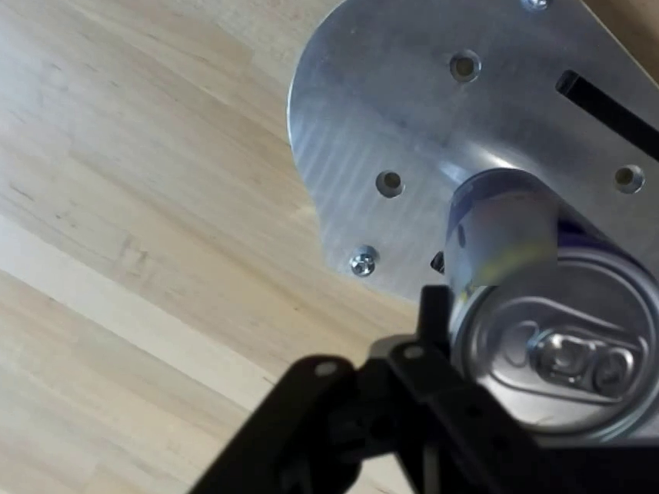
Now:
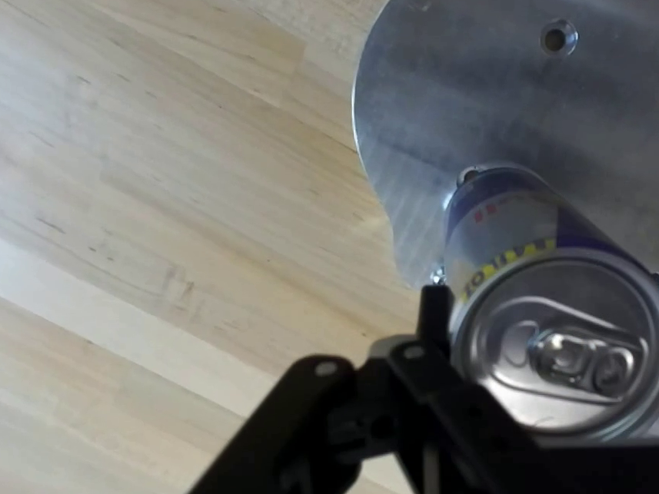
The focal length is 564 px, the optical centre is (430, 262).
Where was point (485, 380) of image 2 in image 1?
moved
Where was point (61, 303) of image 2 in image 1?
[28, 262]
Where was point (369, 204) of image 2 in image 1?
[304, 195]
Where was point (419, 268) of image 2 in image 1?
[342, 253]
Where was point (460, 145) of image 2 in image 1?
[380, 150]
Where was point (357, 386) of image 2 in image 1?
on the gripper
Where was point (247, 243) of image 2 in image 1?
[195, 221]
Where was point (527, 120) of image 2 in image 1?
[438, 133]
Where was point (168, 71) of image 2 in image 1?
[131, 65]
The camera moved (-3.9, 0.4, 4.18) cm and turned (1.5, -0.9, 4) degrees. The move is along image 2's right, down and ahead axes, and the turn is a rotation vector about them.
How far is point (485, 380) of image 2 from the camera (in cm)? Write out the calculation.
Match in image 1: it moved, so can't triangulate
Depth by eye ≈ 14.2 cm
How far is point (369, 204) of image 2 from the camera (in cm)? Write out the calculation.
Match in image 1: (304, 195)
Lens distortion: small
Without the rotation = (304, 195) rotated by (-1.5, 0.9, -4) degrees = (310, 219)
Parallax in x = 310 - 369 = -59 px
Pixels from centre = 310 - 430 = -120 px
Depth = (focal length * move right - pixels from centre * move ahead) / parallax = (564 * (-3.9) - (-120) * 4.18) / (-59) = (-2199.6 - (-501.6)) / (-59) = -1698 / (-59) = 28.8 cm
